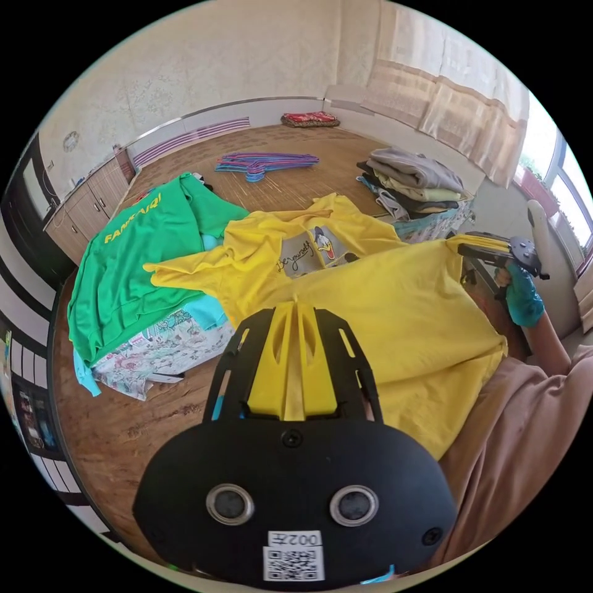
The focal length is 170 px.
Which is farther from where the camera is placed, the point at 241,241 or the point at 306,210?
the point at 306,210

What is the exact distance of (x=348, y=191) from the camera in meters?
0.593

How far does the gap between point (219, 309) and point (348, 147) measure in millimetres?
1452

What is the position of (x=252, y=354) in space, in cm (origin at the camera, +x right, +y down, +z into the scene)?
(-2.3, 2.6, 8.2)

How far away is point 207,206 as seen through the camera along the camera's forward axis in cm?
48.0

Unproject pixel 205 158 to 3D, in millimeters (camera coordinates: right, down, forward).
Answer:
(-677, -1032, 893)

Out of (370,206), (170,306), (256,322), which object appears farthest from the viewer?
(370,206)

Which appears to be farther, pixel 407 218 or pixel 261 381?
pixel 407 218

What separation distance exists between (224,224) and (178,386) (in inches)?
36.19

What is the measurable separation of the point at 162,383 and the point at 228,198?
1.061 metres

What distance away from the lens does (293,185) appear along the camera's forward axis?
599 mm

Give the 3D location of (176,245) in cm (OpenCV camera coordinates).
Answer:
(-33.3, -15.3, 39.2)

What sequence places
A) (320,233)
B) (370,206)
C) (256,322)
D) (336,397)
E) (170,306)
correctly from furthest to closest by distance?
(370,206), (320,233), (170,306), (256,322), (336,397)

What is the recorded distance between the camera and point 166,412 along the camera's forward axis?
27.72 inches

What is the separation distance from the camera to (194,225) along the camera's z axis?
1.334 feet

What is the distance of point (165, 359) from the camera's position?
46.4 centimetres

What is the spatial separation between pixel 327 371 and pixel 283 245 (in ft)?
1.195

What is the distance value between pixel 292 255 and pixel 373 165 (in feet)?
1.603

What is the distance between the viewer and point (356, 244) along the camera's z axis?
17.17 inches

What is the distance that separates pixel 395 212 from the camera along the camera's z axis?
518 millimetres

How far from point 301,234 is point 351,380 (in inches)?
15.01

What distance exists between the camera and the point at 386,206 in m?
0.527

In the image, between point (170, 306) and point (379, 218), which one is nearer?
point (170, 306)
